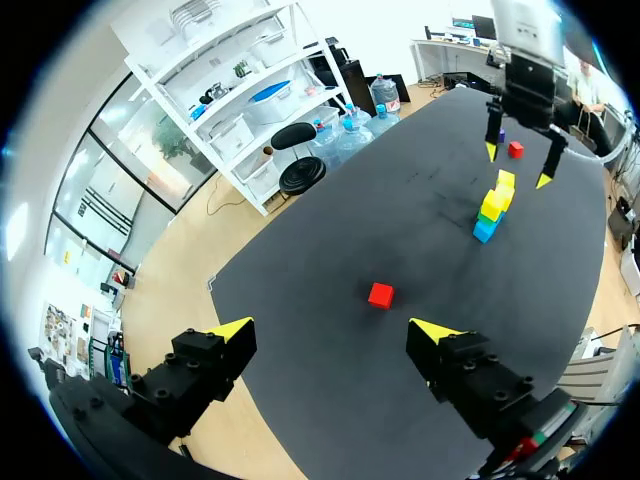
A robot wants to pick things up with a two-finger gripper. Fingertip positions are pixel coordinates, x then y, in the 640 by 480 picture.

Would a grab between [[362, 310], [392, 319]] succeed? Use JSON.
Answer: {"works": false, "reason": "slips"}

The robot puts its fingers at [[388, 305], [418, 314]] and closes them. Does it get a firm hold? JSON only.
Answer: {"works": false, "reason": "finger_hits_object"}

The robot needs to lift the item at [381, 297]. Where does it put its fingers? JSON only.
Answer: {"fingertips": [[367, 295], [398, 302]]}

